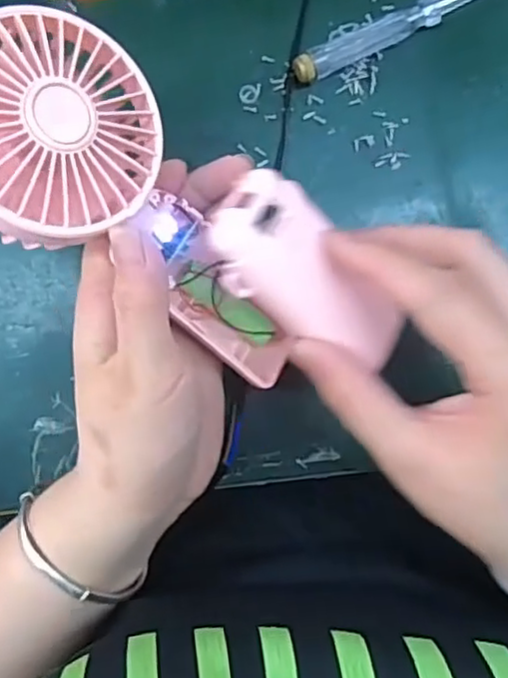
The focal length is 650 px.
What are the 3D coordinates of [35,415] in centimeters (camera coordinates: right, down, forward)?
(-11.4, 3.9, 32.9)

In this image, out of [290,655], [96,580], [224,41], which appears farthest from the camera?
[224,41]

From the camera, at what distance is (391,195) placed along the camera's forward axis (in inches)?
13.35

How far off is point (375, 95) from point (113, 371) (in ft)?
0.663

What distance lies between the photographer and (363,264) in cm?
25.0

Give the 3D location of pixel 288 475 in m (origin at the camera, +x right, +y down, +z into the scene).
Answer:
(0.015, 0.067, 0.339)

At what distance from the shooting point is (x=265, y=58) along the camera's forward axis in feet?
1.087

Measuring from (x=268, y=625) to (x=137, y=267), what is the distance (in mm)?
145

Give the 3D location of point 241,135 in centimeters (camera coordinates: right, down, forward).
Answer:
(-0.8, -10.6, 33.0)

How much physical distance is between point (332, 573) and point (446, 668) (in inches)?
2.40

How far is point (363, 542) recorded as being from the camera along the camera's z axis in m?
0.337

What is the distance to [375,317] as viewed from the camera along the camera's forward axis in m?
0.273

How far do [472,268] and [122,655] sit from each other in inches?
7.61

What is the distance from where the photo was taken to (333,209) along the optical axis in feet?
1.109

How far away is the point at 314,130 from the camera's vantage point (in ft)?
1.098

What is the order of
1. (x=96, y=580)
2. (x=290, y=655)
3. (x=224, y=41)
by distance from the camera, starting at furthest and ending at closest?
(x=224, y=41), (x=96, y=580), (x=290, y=655)

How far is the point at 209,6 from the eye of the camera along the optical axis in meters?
0.330

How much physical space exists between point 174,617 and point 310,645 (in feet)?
0.173

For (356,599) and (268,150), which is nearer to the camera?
(356,599)

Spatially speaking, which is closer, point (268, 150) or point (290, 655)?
point (290, 655)

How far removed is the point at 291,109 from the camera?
0.334m

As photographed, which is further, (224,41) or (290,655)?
(224,41)

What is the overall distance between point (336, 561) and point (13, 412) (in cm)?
17.2
